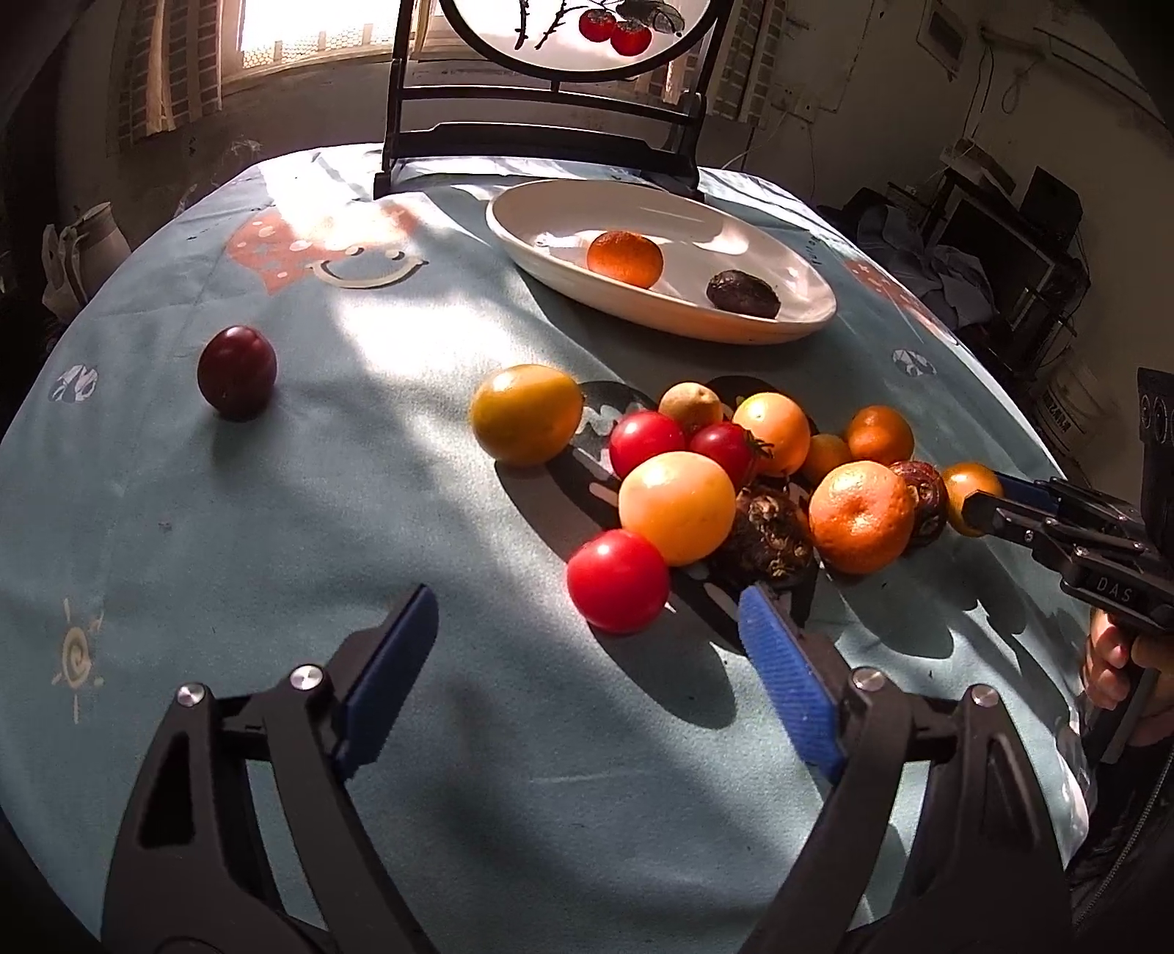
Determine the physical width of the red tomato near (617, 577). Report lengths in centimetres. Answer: 2.9
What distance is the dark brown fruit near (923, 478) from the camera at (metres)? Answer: 0.168
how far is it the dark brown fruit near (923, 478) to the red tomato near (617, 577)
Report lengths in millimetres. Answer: 156
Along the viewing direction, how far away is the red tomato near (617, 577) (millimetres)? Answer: 125
